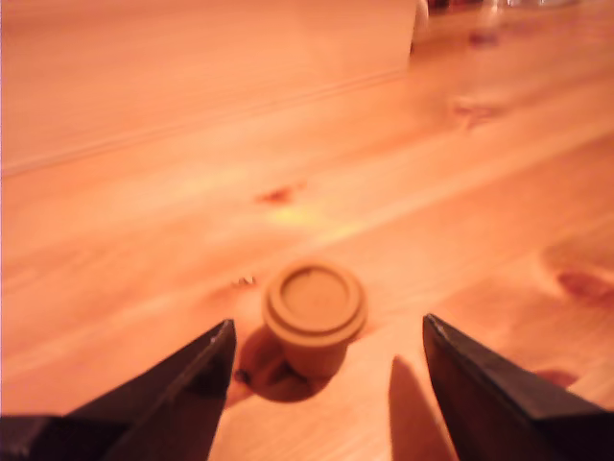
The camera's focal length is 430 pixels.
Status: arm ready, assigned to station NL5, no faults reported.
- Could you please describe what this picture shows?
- The picture shows a small, round-topped orange-brown object with a rim and a narrower base on a wooden surface, with two dark gripper fingers on either side of it.
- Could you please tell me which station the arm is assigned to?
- The arm is assigned to station NL5.
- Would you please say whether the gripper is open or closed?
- The gripper is open.
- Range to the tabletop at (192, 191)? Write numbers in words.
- two hundred nine millimetres
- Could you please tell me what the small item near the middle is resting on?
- It is resting on a wooden surface.
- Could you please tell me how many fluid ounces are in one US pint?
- There are 16 US fluid ounces in one US pint.
